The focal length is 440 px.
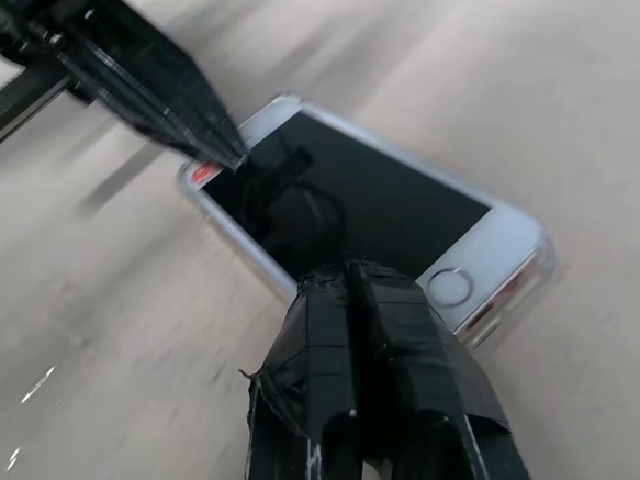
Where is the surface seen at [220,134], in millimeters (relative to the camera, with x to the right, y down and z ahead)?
(-32, -34, 137)

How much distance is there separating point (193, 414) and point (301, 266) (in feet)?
0.153

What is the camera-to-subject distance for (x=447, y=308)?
100 mm

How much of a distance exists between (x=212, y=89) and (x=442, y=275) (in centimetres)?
9.0

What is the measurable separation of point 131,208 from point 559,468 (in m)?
0.141

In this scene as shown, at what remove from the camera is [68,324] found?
0.131 metres

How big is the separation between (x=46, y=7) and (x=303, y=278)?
0.116 m

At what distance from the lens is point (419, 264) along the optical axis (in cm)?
10.8

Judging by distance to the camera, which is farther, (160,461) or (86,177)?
(86,177)

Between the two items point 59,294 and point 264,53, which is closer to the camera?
point 59,294

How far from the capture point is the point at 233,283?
12.5 centimetres

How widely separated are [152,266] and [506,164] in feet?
0.364

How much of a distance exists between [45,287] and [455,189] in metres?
0.134

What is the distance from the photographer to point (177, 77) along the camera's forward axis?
0.133 metres

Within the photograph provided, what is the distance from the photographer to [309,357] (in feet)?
0.201

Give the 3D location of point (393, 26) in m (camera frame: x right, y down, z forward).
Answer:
(0.030, -0.087, 0.177)

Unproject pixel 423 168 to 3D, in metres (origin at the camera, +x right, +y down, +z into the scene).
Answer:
(0.030, -0.021, 0.126)

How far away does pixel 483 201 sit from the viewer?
0.375 feet

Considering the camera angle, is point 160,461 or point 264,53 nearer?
point 160,461

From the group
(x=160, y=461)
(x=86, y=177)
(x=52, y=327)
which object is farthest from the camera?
(x=86, y=177)

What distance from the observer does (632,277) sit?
102 mm

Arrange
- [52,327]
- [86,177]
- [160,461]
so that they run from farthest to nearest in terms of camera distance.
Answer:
[86,177] > [52,327] > [160,461]

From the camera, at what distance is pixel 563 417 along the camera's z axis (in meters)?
0.088
